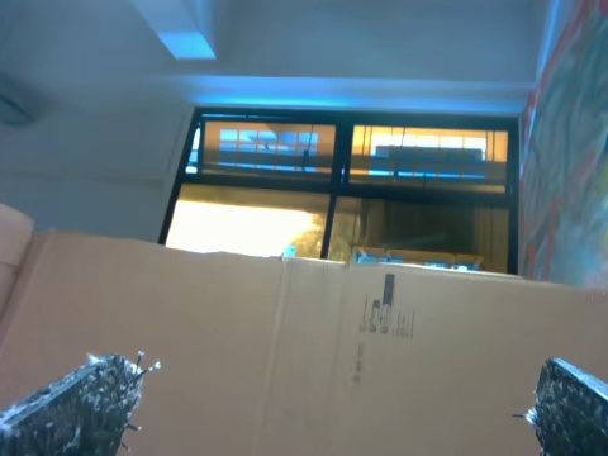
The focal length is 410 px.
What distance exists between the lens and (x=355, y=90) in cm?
280.2

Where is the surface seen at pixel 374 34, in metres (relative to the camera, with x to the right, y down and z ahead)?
(0.468, -1.275, 2.669)

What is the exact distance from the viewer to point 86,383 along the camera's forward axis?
0.08 m

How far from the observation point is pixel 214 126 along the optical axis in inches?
138.16

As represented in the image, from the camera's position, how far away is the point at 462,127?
2811 millimetres

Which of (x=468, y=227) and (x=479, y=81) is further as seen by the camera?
(x=468, y=227)

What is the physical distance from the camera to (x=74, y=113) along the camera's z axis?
370.2cm

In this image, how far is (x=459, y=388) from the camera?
2.542 feet

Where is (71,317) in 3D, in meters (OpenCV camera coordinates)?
(-0.566, 0.219, 1.054)

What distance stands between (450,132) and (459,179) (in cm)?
36.8

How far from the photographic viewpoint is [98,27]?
3.47 m

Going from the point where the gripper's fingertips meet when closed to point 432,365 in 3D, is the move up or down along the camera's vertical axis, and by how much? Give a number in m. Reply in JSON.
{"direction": "down", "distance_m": 0.240}

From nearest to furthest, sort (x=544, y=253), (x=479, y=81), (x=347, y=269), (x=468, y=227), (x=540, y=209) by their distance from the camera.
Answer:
(x=347, y=269), (x=544, y=253), (x=540, y=209), (x=479, y=81), (x=468, y=227)

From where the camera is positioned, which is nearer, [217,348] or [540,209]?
[217,348]

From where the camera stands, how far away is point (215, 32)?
3.02 m

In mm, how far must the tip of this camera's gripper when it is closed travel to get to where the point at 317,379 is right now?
807

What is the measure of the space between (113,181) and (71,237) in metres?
2.48

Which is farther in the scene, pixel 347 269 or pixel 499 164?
pixel 499 164

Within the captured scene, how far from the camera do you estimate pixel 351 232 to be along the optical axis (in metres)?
2.91

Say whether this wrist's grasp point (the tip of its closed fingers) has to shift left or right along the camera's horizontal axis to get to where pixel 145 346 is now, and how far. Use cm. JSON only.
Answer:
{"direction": "left", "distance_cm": 37.0}

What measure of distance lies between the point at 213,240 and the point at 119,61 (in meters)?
1.59

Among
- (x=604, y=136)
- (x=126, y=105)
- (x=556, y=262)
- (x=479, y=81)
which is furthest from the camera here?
(x=126, y=105)

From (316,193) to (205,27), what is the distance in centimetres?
137.6

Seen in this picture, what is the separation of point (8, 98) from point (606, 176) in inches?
171.66

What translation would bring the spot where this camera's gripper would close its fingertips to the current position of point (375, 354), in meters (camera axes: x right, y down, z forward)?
(0.141, 0.225, 0.742)

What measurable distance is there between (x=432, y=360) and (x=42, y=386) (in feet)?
2.94

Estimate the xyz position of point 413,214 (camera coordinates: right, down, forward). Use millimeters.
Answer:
(765, -92, 2802)
